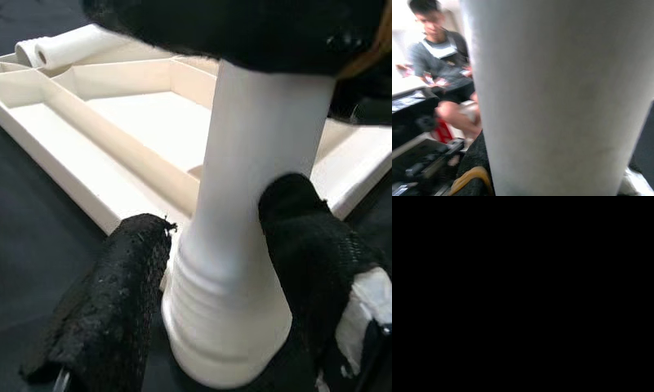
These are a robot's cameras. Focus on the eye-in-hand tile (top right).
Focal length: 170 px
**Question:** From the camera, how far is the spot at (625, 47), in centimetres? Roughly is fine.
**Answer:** It's 4 cm away.

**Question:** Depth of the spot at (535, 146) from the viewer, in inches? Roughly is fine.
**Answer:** The camera is 2 in from the spot at (535, 146).

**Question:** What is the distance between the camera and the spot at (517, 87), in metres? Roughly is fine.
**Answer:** Approximately 0.05 m.

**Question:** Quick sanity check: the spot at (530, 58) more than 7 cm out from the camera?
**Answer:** no

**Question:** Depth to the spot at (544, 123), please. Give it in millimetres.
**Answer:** 48 mm.

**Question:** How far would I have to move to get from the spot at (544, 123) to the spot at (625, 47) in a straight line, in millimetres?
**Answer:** Approximately 28 mm.

